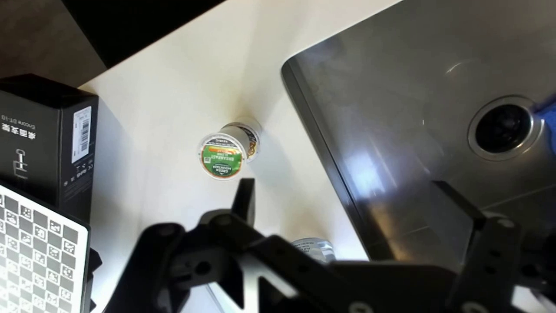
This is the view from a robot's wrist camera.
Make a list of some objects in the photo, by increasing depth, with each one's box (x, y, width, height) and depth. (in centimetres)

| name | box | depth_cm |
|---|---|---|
| black cardboard box | [0, 74, 98, 149] | 34.0 |
| checkered calibration board | [0, 185, 89, 128] | 37.7 |
| stainless steel sink | [282, 0, 274, 269] | 51.7 |

